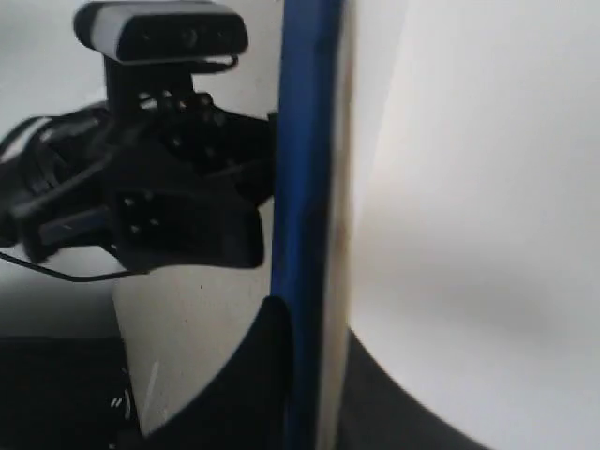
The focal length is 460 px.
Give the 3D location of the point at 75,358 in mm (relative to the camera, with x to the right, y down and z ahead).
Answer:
(-342, 233, 714)

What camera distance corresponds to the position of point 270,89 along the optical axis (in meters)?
0.416

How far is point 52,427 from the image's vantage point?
1.986 feet

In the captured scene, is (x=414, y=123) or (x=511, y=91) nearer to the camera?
(x=511, y=91)

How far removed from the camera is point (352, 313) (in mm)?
271

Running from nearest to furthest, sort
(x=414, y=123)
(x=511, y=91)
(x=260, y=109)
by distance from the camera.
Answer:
1. (x=511, y=91)
2. (x=414, y=123)
3. (x=260, y=109)

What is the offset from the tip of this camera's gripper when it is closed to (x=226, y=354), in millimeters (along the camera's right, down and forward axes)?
(-67, 100, 299)

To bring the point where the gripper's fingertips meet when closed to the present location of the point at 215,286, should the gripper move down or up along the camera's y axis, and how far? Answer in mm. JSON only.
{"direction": "down", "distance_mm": 47}

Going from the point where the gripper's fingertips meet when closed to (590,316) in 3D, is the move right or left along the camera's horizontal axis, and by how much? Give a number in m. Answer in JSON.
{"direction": "right", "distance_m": 0.097}

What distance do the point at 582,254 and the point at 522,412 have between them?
6.2 centimetres

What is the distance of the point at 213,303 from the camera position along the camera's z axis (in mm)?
467

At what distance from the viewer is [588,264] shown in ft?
0.529

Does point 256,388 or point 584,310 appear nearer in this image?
point 256,388

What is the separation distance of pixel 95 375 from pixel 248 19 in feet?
1.827

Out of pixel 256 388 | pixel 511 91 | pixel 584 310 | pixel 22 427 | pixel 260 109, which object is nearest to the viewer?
pixel 256 388

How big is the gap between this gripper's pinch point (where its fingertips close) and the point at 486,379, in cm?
10.7

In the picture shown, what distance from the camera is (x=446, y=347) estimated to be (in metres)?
0.208

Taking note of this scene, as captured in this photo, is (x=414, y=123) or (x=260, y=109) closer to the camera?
(x=414, y=123)

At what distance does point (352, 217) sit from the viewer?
0.936ft

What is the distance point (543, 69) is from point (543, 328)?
10.2 centimetres

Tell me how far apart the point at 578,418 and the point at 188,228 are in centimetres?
16.0

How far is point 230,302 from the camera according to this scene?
1.412 ft

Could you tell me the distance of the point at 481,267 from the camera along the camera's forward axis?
0.653ft

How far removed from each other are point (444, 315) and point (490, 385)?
0.035 metres

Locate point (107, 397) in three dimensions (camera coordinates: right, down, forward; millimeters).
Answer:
(-275, 275, 671)

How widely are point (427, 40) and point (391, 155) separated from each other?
0.063m

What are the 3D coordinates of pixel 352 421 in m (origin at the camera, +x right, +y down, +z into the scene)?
(0.008, 0.030, 0.066)
